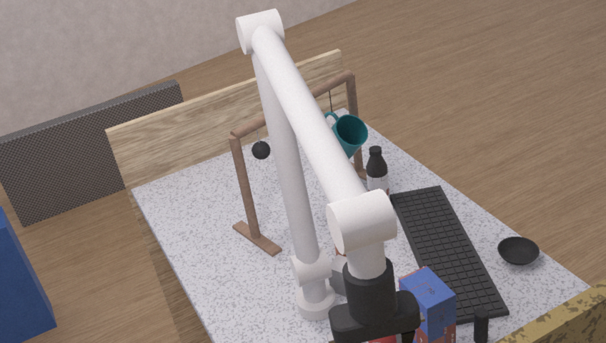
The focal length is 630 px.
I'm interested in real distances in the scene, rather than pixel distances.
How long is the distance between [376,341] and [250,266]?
0.386m

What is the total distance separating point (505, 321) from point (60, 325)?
1.790 meters

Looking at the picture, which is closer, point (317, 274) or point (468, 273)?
point (317, 274)

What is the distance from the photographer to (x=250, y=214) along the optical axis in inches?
57.70

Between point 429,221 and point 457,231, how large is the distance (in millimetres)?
71

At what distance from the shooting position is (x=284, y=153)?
1.134 metres

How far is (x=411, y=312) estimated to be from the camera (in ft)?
2.679

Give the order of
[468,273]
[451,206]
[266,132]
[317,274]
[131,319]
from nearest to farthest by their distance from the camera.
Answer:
1. [317,274]
2. [468,273]
3. [451,206]
4. [266,132]
5. [131,319]

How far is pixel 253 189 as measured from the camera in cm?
169.9

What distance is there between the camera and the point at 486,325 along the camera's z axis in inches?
45.65

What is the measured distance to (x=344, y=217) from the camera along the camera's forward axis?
73.3 cm

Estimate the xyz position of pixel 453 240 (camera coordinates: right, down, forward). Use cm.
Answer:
(33.4, 15.3, 140.8)

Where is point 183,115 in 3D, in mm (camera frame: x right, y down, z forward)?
(-330, -155, 1749)

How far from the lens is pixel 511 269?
1336 millimetres

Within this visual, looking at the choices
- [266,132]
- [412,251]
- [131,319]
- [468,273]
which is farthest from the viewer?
[131,319]

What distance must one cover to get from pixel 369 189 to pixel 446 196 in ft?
0.618

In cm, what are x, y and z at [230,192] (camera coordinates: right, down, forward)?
(-19.5, 5.7, 170.2)

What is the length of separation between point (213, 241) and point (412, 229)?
0.479 m

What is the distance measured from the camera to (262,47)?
1.004 metres

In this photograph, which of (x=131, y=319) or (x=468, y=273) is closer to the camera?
(x=468, y=273)

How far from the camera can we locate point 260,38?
3.341ft

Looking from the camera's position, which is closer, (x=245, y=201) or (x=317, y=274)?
(x=317, y=274)

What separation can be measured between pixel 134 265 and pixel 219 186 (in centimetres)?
107.9
